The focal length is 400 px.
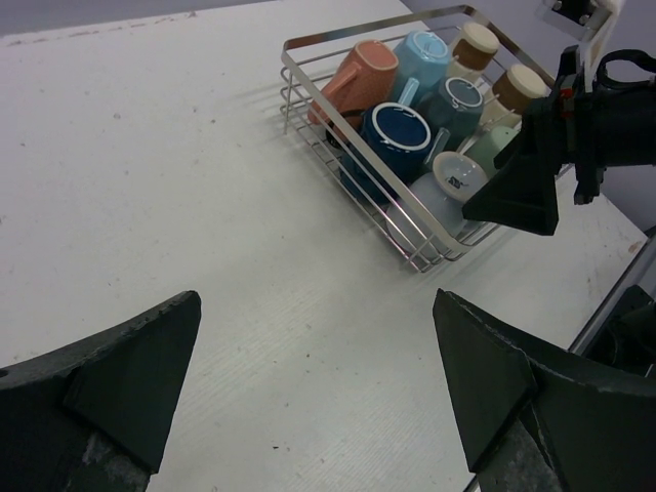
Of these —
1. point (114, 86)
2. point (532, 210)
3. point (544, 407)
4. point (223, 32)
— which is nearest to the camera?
point (544, 407)

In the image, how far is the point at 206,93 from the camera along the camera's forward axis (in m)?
0.519

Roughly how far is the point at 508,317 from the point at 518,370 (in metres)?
0.446

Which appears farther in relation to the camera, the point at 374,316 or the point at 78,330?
the point at 374,316

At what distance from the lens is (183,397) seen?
0.339m

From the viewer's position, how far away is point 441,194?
1.314 feet

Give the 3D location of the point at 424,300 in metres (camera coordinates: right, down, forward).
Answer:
(0.106, 0.060, 0.468)

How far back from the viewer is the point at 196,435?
328mm

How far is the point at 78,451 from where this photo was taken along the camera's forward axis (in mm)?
83

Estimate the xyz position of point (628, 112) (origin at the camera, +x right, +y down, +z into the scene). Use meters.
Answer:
(0.199, -0.092, 0.266)

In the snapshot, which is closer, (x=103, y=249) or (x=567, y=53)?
(x=567, y=53)

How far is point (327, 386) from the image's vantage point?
0.383m

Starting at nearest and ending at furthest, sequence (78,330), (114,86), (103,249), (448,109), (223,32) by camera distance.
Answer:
(78,330), (103,249), (448,109), (114,86), (223,32)

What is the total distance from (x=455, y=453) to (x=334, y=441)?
4.95 inches

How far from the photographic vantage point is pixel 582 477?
2.81 inches

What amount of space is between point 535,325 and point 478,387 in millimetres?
450

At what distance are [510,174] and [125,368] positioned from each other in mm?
291

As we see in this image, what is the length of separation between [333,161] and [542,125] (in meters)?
0.303

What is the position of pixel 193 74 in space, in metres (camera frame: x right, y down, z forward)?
(-0.188, -0.233, 0.528)

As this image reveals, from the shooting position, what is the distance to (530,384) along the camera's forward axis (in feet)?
0.285

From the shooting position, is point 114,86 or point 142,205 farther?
point 114,86

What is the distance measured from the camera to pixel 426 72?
1.567 ft

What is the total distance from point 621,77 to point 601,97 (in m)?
0.501
